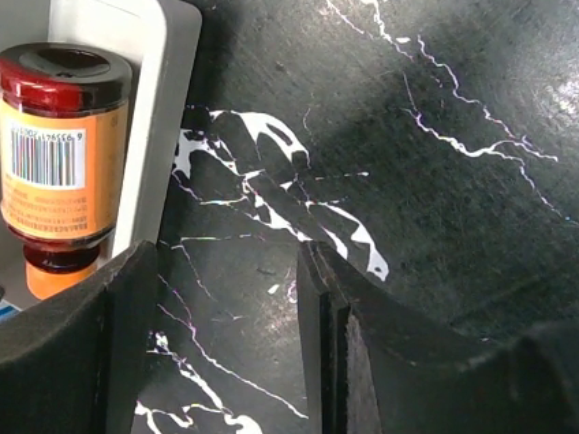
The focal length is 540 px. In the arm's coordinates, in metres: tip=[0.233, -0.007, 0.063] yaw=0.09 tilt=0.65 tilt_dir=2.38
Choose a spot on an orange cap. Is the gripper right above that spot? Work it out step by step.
Orange cap: pixel (43, 283)
Going straight down, the gripper lands at: (293, 184)
Offset right in the image ~ -0.090 m
Offset up in the image ~ -0.045 m
Image right, in the arm's axes = (cos(yaw), sin(yaw)) = (cos(0.09), sin(0.09)) = (0.996, 0.090)
Image up, in the arm's axes = (-sin(yaw), cos(yaw)) = (-0.090, 0.996)
Move = offset right * image right + offset up * image up = -0.090 * (0.996, 0.090) + (-0.045) * (-0.090, 0.996) = (-0.086, -0.053) m
Goal = tip + move = (0.233, -0.007) + (-0.086, -0.053) = (0.147, -0.060) m
Length of the move = sqrt((-0.086)**2 + (-0.053)**2) = 0.101 m
Lined up (within 0.02 m)? 0.101 >= 0.02, so no
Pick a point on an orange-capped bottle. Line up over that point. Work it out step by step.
Orange-capped bottle: pixel (64, 92)
Going straight down, the gripper lands at: (293, 184)
Offset right in the image ~ -0.061 m
Offset up in the image ~ 0.036 m
Image right, in the arm's axes = (cos(yaw), sin(yaw)) = (cos(0.09), sin(0.09)) = (0.996, 0.090)
Image up, in the arm's axes = (-sin(yaw), cos(yaw)) = (-0.090, 0.996)
Move = offset right * image right + offset up * image up = -0.061 * (0.996, 0.090) + 0.036 * (-0.090, 0.996) = (-0.064, 0.030) m
Goal = tip + move = (0.233, -0.007) + (-0.064, 0.030) = (0.169, 0.023) m
Length of the move = sqrt((-0.064)**2 + 0.030**2) = 0.071 m
Lined up to begin with (within 0.02 m)? 0.071 >= 0.02, so no
